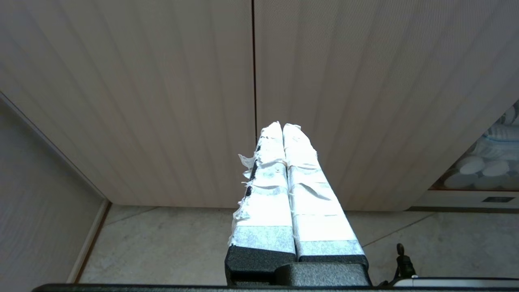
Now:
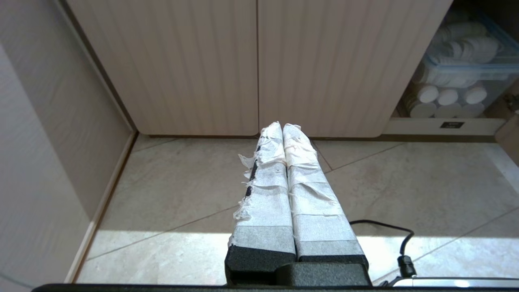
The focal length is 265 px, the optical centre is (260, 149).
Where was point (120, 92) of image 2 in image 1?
[81, 168]
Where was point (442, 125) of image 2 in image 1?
[485, 199]
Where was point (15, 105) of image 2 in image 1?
out of view
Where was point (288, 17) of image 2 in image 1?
[300, 98]
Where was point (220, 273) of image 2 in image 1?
out of view
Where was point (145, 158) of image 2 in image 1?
[119, 234]
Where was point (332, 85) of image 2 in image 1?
[353, 166]
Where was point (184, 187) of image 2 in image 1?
[165, 279]
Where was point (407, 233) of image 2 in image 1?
out of view
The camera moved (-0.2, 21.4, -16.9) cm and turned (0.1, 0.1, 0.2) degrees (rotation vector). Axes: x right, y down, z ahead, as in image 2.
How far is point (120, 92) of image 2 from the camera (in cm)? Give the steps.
Same point in image 1: (81, 168)
Lens distortion: small
Corrected for the turn = (81, 168) rotated by (-0.1, -0.1, -0.2) degrees = (80, 169)
Parallax in y = 169 - 92 = 77 px
Pixels from centre = 169 - 149 = 20 px
Depth = (focal length * move down - pixels from centre * move ahead) / parallax = (265 * 21.4 - 20 * (-16.9)) / 77 = (5671 - (-338)) / 77 = 6009 / 77 = 78.0 cm
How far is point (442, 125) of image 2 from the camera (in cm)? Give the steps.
Same point in image 1: (485, 199)
Lens distortion: small
Corrected for the turn = (485, 199) rotated by (-0.1, -0.1, -0.2) degrees = (484, 199)
Parallax in y = 199 - 125 = 74 px
Pixels from centre = 199 - 149 = 50 px
Depth = (focal length * move down - pixels from centre * move ahead) / parallax = (265 * 21.4 - 50 * (-16.9)) / 74 = (5671 - (-845)) / 74 = 6516 / 74 = 88.1 cm
